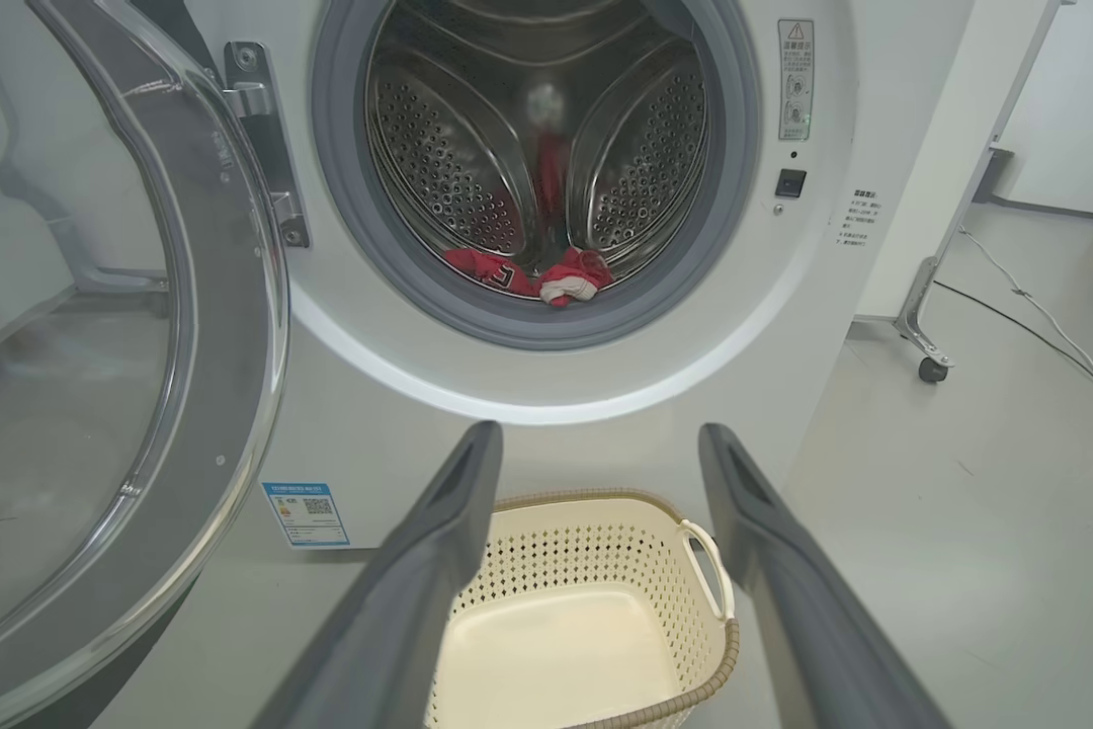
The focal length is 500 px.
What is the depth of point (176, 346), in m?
0.249
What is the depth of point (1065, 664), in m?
0.533
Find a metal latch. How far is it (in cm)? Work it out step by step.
Pixel: (251, 94)
Opposite edges: (237, 42), (284, 242)
Apparent size = √((284 - 237)² + (242 - 42)²) = 205 px
Real size ≈ 12.9 cm
Distance = focal length · real size / apparent size = 500 · 12.9 / 205 = 31.5 cm
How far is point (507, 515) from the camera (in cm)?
47.5
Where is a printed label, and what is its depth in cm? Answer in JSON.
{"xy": [301, 502], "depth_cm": 48.6}
